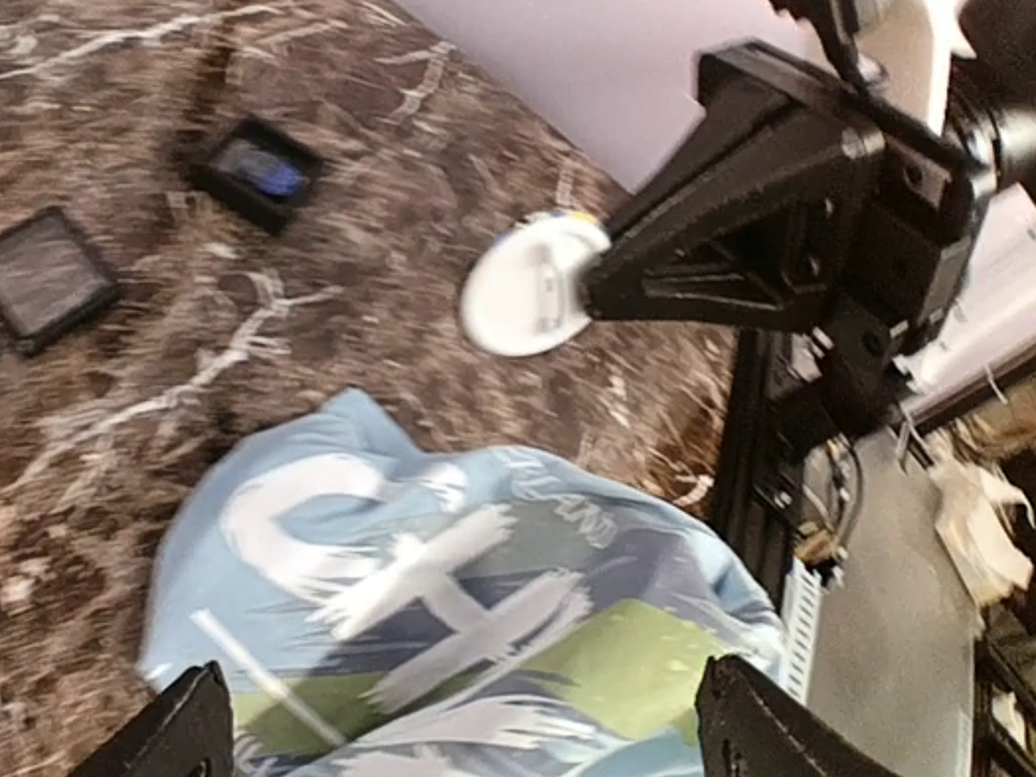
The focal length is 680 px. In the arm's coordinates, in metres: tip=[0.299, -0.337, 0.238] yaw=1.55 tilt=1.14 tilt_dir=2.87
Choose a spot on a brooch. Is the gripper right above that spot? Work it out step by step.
Brooch: pixel (532, 289)
Going straight down, the gripper lands at: (204, 751)
Error right in the image ≈ 0.026 m
Error up in the image ≈ 0.098 m
Image right, in the arm's axes = (cos(yaw), sin(yaw)) = (cos(1.55), sin(1.55)) = (0.021, 1.000)
Image up, in the arm's axes = (-sin(yaw), cos(yaw)) = (-1.000, 0.021)
Move = error right × image right + error up × image up = 0.026 × (0.021, 1.000) + 0.098 × (-1.000, 0.021) = (-0.097, 0.028) m
Goal = tip + move = (0.299, -0.337) + (-0.097, 0.028) = (0.202, -0.309) m
Length of the move = √((-0.097)² + 0.028²) = 0.101 m
Lined up (within 0.02 m)? 0.101 ≥ 0.02, so no
